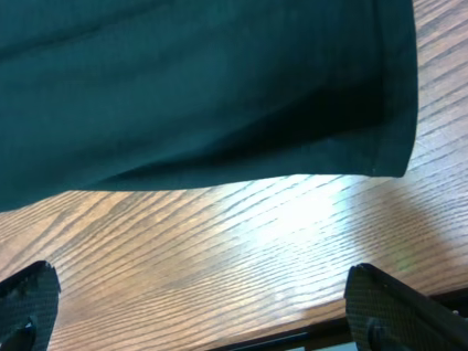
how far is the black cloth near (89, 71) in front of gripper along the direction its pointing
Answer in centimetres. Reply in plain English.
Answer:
18.2 centimeters.
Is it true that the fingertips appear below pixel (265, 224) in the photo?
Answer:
Yes.
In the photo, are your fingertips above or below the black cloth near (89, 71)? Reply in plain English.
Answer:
The fingertips appear below the black cloth near (89, 71) in the photo.
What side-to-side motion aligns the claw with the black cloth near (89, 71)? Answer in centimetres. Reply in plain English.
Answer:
My estimate is 8.0 centimeters to the left.
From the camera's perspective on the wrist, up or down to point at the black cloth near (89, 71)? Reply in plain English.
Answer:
It's up.
